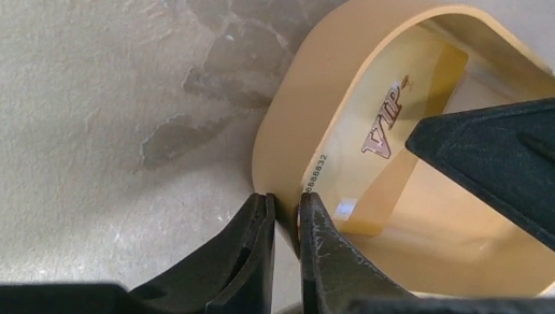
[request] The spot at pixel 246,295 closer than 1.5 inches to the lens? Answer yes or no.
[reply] no
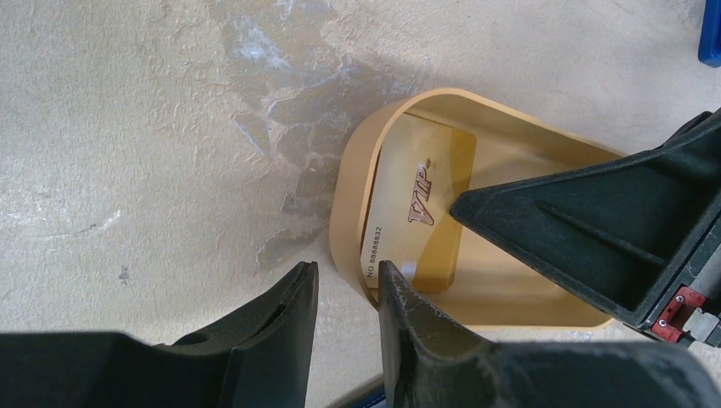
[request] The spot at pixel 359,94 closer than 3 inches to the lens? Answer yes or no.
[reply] no
